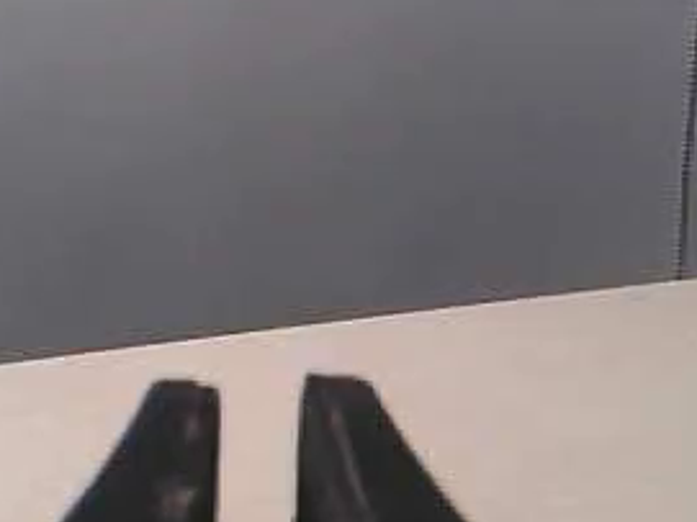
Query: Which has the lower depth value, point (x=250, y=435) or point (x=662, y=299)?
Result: Point (x=250, y=435).
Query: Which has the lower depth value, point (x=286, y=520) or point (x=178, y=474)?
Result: Point (x=178, y=474).
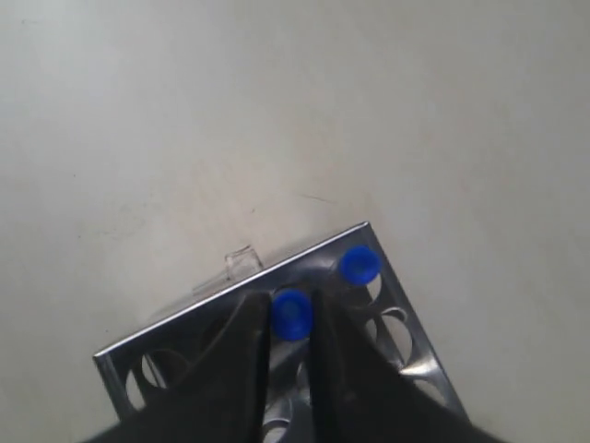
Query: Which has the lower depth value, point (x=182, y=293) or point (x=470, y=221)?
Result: Point (x=182, y=293).
